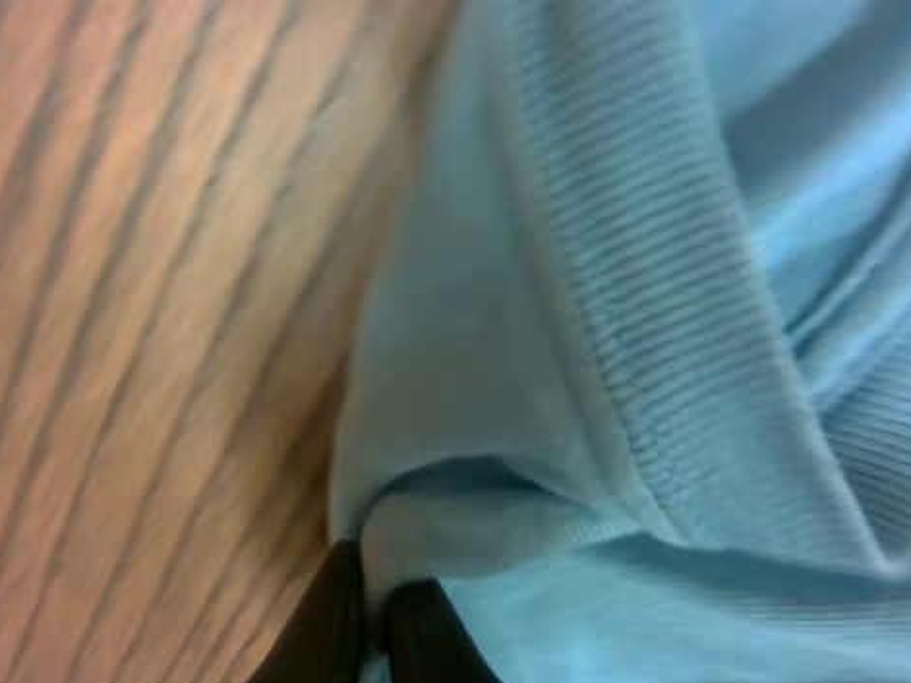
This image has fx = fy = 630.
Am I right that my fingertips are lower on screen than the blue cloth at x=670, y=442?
yes
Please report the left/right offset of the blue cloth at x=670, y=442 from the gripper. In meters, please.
right: 0.044 m
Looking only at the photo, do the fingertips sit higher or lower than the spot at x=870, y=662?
higher
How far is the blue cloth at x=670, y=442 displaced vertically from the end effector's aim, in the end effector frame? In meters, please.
up: 0.020 m
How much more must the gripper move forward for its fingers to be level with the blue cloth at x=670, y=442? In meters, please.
0.006 m
